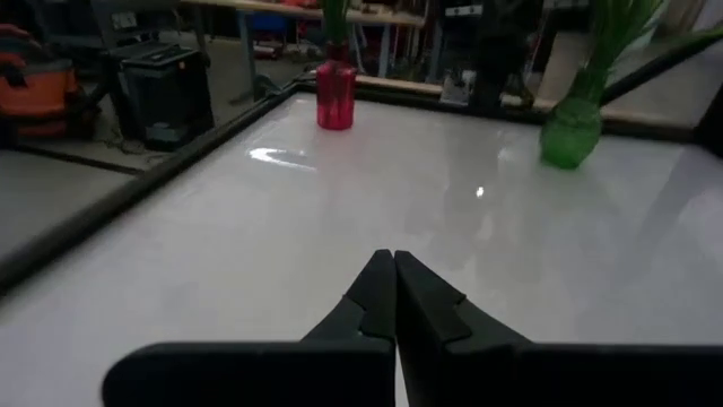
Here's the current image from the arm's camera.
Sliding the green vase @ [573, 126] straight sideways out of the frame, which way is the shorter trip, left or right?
Right.
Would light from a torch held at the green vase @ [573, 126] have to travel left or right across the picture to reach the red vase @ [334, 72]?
Left.
